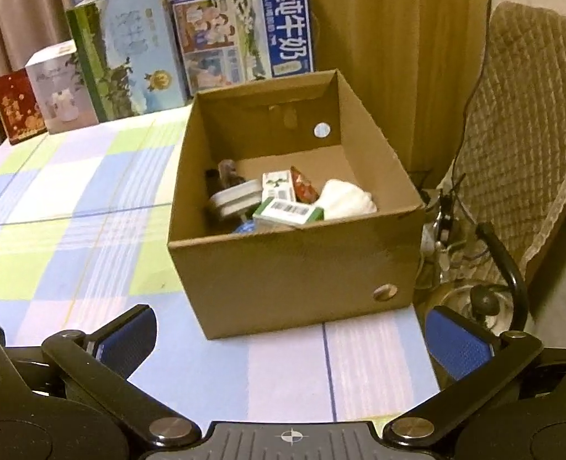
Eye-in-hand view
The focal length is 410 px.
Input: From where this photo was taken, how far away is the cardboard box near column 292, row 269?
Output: The estimated depth of the cardboard box near column 292, row 269 from the camera is 35.0 cm.
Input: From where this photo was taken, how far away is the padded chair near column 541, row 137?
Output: The estimated depth of the padded chair near column 541, row 137 from the camera is 67.7 cm.
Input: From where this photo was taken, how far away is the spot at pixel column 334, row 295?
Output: The estimated depth of the spot at pixel column 334, row 295 from the camera is 37.8 cm.
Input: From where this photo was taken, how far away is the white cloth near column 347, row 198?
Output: The estimated depth of the white cloth near column 347, row 198 from the camera is 47.3 cm.
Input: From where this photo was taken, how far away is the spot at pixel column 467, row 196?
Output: The estimated depth of the spot at pixel column 467, row 196 from the camera is 99.0 cm.
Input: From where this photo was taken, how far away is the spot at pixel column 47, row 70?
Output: The estimated depth of the spot at pixel column 47, row 70 from the camera is 73.5 cm.
